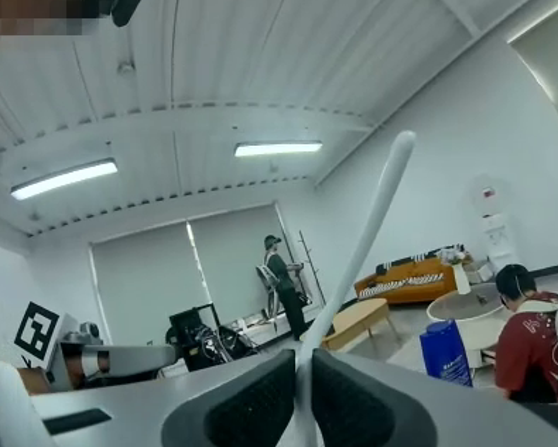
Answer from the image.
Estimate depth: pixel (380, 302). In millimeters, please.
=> 2007 millimeters
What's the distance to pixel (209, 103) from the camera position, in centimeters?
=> 207.3 centimeters
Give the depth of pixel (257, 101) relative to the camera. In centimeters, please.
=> 223.9 centimeters
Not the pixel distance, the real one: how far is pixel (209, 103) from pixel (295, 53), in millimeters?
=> 981 millimeters
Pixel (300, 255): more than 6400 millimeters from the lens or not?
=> No
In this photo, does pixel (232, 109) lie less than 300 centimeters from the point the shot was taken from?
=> Yes
